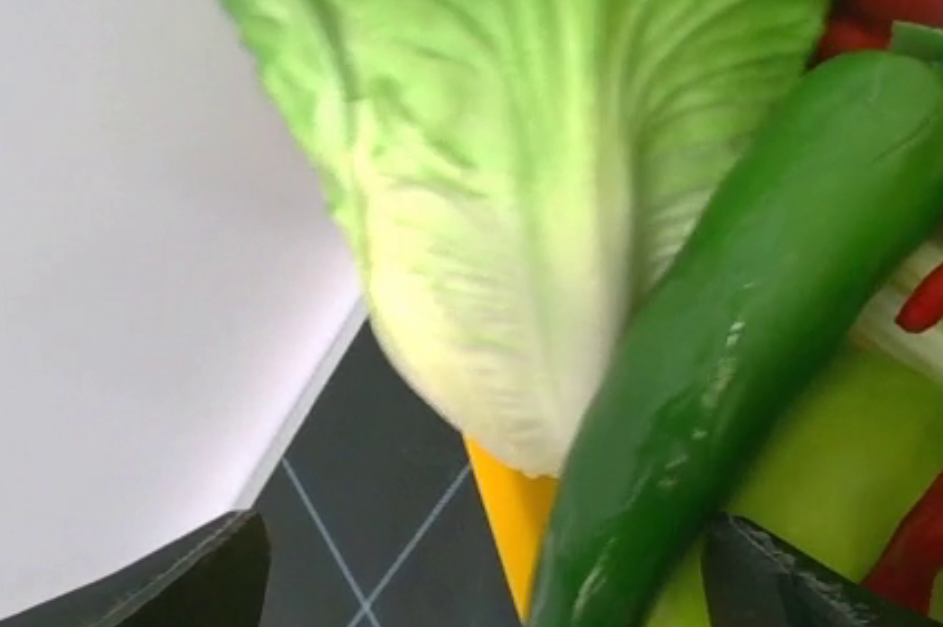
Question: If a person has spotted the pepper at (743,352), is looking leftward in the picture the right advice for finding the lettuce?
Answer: yes

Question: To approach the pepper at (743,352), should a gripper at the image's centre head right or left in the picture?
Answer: right

